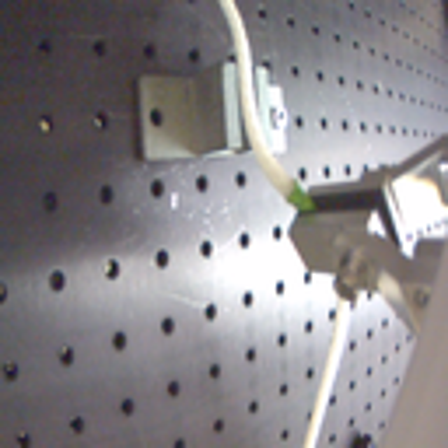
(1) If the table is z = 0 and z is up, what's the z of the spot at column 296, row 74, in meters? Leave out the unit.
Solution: 0.000
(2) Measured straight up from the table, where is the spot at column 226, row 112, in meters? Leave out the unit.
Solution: 0.029
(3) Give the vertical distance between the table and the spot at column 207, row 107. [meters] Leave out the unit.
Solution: 0.015
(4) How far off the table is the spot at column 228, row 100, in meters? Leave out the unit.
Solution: 0.029
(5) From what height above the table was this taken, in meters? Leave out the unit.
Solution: 0.158
